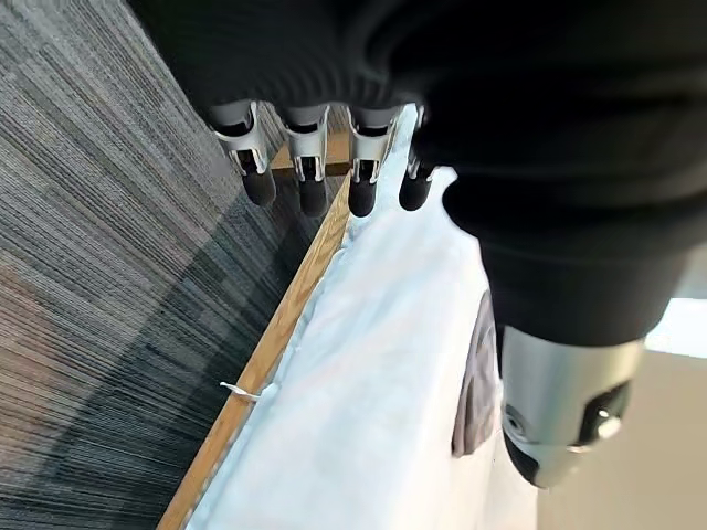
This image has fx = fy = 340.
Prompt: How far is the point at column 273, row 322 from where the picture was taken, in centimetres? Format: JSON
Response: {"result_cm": 49.0}

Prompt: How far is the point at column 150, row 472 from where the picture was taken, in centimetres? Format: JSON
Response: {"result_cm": 61.4}

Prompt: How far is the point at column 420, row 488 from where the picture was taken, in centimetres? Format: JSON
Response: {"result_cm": 34.1}

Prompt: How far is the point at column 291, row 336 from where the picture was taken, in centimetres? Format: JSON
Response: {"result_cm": 43.9}

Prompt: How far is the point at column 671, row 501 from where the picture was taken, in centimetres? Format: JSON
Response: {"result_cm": 112.8}

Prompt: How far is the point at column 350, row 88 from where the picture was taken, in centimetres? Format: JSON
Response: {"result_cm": 6.6}

